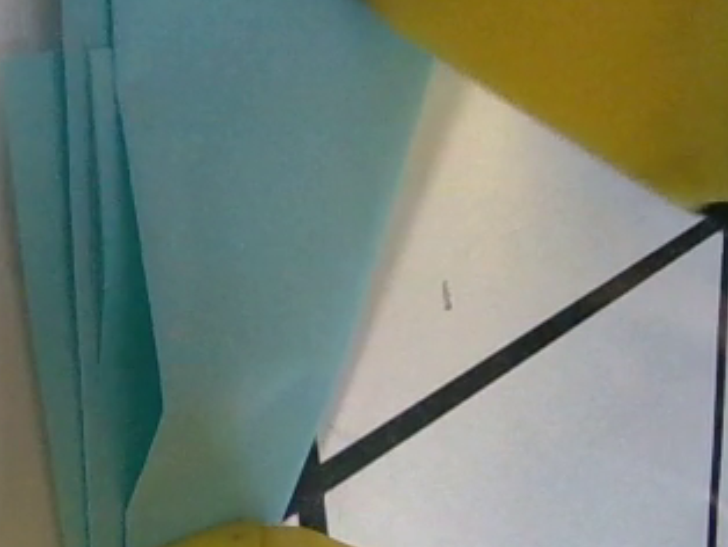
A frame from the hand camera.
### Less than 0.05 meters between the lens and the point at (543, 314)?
No.

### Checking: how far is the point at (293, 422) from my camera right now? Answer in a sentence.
Seen from the camera, the point at (293, 422) lies at a depth of 0.096 meters.

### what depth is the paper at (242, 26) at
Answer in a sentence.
From the viewpoint of this photo, the paper at (242, 26) is 0.080 meters away.

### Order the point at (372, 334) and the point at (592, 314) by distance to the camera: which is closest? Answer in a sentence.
Checking the point at (372, 334) against the point at (592, 314), the one with less depth is the point at (372, 334).

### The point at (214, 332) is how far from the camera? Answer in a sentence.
The image puts the point at (214, 332) at a depth of 0.085 meters.

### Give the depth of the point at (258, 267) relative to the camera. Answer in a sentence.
Measured from the camera, the point at (258, 267) is 0.088 meters away.

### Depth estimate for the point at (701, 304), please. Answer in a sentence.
The camera is separated from the point at (701, 304) by 0.166 meters.

